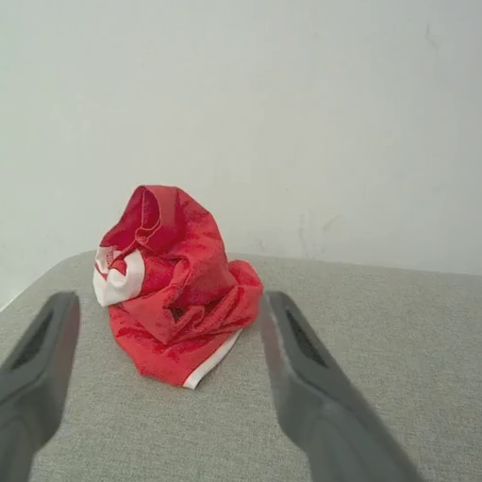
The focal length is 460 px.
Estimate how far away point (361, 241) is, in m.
0.640
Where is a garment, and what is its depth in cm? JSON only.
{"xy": [174, 289], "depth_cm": 32.4}
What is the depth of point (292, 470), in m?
0.266
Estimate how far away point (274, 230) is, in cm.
67.1
